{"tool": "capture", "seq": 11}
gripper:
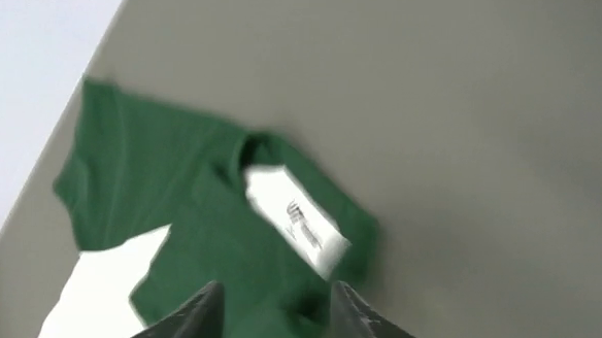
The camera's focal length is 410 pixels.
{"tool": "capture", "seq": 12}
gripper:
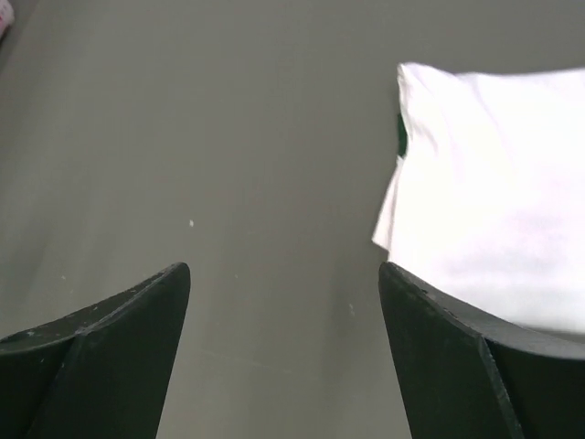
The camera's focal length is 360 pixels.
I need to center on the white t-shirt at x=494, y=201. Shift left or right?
Right
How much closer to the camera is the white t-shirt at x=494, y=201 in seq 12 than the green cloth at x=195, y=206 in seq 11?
10.3 cm
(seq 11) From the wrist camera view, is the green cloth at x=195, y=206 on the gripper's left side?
Yes
